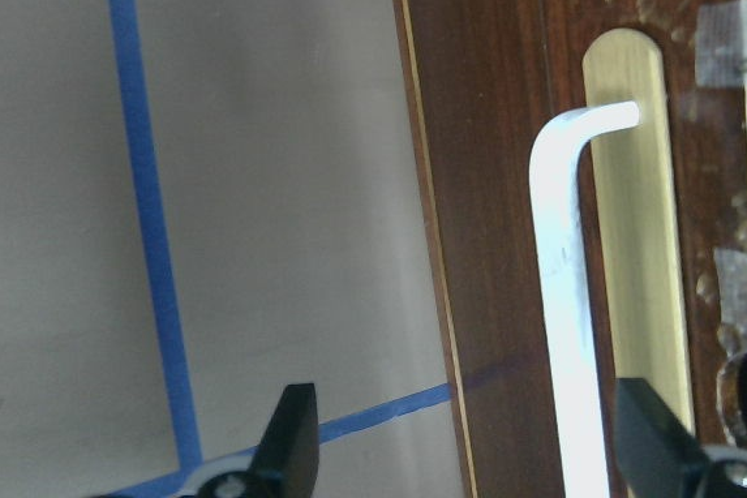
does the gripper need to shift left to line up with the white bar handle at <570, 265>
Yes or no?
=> No
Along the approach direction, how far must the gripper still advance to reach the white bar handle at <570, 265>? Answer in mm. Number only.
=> 12
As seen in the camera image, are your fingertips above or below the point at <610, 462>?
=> Above
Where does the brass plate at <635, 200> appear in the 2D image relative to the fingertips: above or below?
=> Above
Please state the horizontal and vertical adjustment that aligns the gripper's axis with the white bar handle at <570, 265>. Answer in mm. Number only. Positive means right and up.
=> [30, 35]
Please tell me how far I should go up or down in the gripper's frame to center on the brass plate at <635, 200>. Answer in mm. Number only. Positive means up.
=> 51
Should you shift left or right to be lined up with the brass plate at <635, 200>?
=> right
